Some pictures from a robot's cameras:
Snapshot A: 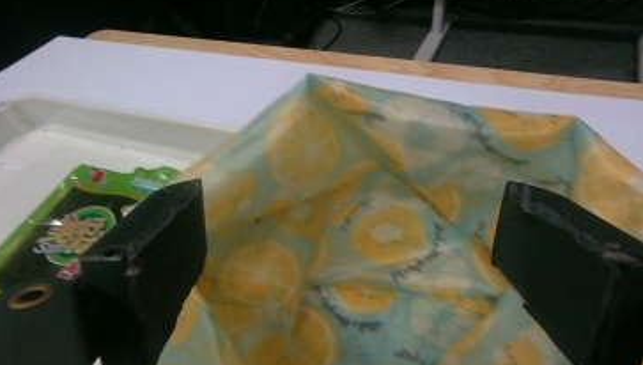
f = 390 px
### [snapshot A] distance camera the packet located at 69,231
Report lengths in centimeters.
27.9 centimeters

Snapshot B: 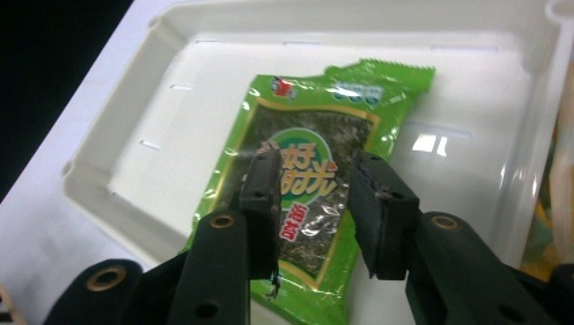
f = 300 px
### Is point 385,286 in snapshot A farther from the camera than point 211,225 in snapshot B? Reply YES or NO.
YES

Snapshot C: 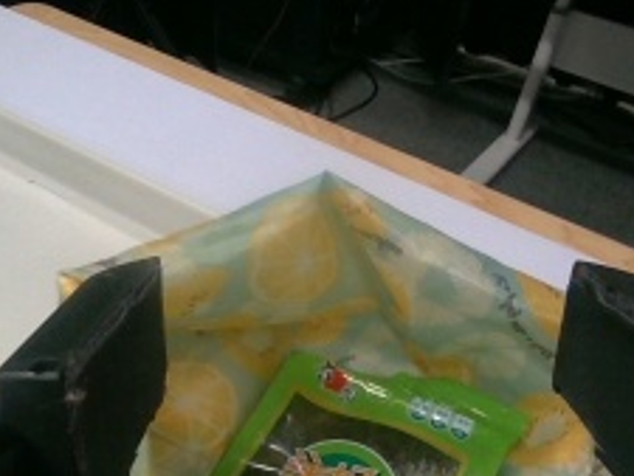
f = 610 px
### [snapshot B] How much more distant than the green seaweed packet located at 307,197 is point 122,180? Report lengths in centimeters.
11.5 centimeters

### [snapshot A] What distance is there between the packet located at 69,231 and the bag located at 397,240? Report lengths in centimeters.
23.8 centimeters

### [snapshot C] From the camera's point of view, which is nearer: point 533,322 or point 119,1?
point 533,322

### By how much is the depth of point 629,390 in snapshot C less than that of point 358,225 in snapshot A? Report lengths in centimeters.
18.0 centimeters

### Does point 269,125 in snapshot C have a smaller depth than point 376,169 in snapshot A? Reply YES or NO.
NO

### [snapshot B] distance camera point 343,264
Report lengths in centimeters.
14.0 centimeters

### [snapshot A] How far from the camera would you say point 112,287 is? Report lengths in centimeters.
6.1 centimeters

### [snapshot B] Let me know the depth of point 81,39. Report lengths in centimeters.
42.8 centimeters

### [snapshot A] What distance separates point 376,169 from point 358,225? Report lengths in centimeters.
4.5 centimeters

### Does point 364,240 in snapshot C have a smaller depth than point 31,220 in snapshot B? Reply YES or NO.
YES

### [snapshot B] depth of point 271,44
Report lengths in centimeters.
25.2 centimeters

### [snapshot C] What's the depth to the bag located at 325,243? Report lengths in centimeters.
24.7 centimeters

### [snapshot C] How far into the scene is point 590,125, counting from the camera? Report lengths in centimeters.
201.4 centimeters

